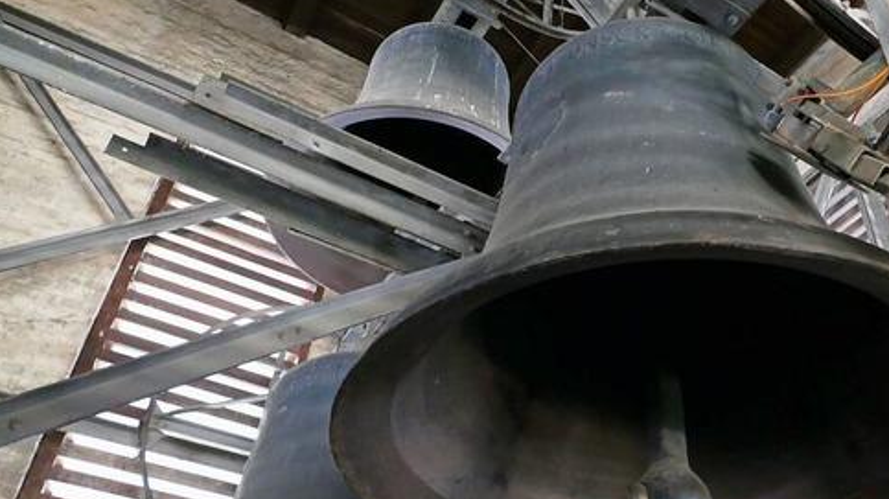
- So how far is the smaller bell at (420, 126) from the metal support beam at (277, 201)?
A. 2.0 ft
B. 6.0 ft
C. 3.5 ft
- C. 3.5 ft
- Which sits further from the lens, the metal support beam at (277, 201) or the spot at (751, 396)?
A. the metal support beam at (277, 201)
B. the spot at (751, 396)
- A. the metal support beam at (277, 201)
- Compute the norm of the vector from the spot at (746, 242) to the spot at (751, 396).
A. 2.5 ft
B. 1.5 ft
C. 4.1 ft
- A. 2.5 ft
